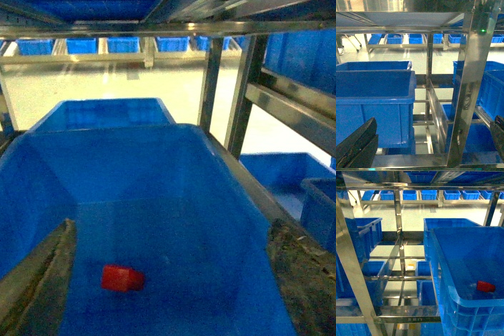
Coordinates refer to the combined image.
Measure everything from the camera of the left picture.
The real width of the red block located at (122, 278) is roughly 3.5 cm.
